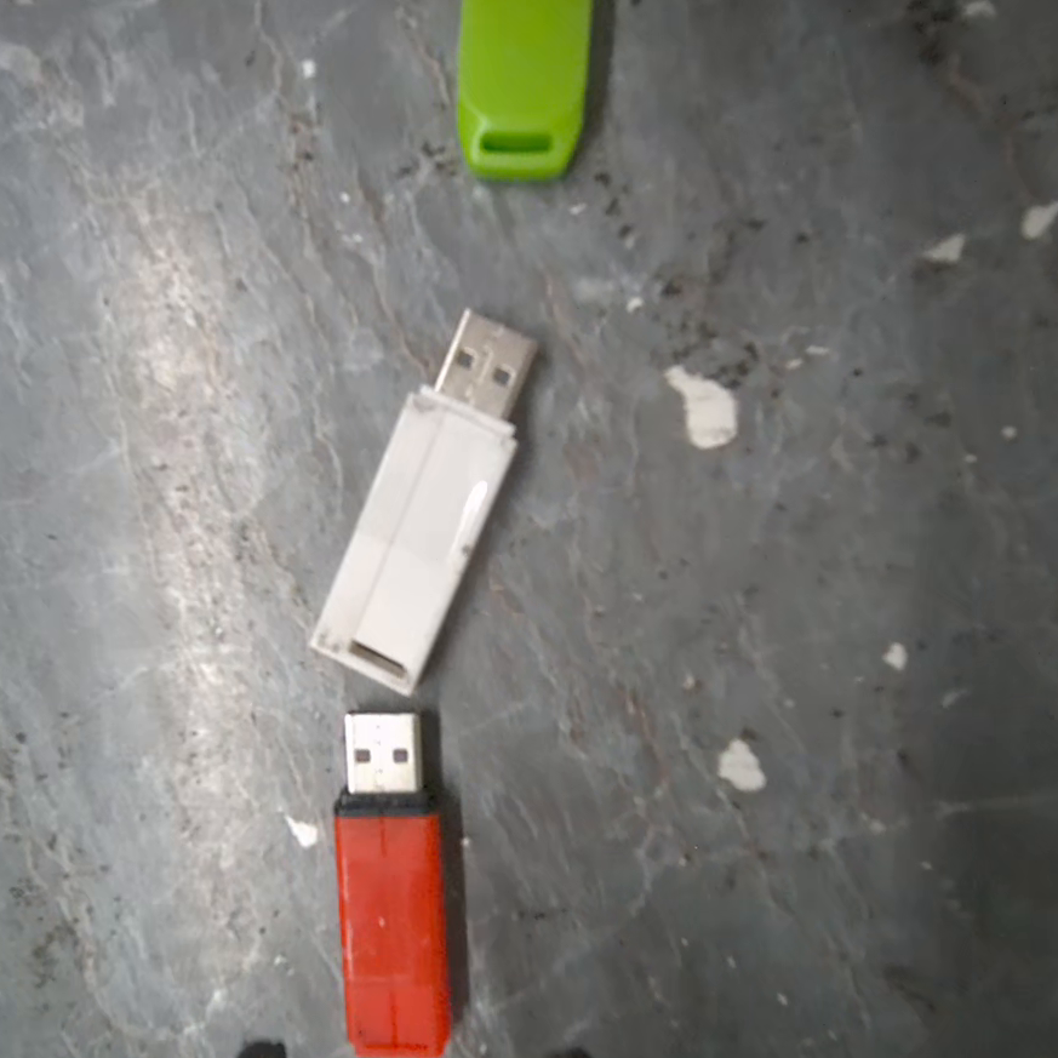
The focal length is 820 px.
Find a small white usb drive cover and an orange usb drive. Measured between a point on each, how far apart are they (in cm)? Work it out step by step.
Small white usb drive cover: pixel (447, 458), depth ~ 12.4 cm
Orange usb drive: pixel (390, 833), depth ~ 12.9 cm
Difference in the image plane ~ 5.5 cm
Depth difference = 12.9 - 12.4 = 0.5 cm
Straight-line distance = sqrt(difference in the image plane**2 + depth difference**2) = sqrt(5.5**2 + 0.5**2) = 5.5 cm
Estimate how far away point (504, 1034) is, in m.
0.14
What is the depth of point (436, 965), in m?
0.13
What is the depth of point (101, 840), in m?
0.14
